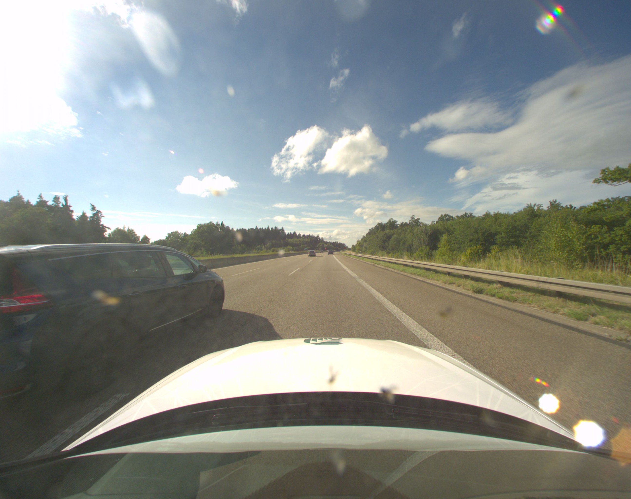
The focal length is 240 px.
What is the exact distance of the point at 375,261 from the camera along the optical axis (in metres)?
25.8

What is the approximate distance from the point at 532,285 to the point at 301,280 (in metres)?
8.71

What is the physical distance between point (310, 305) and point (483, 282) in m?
6.97

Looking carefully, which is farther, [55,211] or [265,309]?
[55,211]

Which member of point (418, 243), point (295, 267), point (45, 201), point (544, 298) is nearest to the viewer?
point (544, 298)

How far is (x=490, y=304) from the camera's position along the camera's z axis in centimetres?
643

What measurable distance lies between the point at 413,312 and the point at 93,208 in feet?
327

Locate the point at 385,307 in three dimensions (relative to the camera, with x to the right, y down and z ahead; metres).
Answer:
(1.70, 1.53, 6.16)

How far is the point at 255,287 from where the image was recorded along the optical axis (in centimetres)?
987

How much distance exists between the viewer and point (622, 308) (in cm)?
490

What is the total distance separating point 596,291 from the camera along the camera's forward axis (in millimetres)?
4907

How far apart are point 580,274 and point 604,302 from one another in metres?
4.75

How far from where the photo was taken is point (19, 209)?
64.9 m

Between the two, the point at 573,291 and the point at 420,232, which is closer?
the point at 573,291

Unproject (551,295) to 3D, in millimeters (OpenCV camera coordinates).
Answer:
(6239, 1247, 6355)

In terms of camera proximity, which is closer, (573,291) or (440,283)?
(573,291)

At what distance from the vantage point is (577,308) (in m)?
5.32

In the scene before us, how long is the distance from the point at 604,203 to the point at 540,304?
28.8 metres

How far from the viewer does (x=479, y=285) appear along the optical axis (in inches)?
333

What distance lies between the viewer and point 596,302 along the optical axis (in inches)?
214

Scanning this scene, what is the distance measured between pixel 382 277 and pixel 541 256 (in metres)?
8.26

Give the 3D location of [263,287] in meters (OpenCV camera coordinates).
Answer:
(-2.36, 1.60, 9.78)

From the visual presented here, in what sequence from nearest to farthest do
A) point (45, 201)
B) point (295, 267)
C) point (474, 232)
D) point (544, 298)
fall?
point (544, 298) < point (295, 267) < point (474, 232) < point (45, 201)
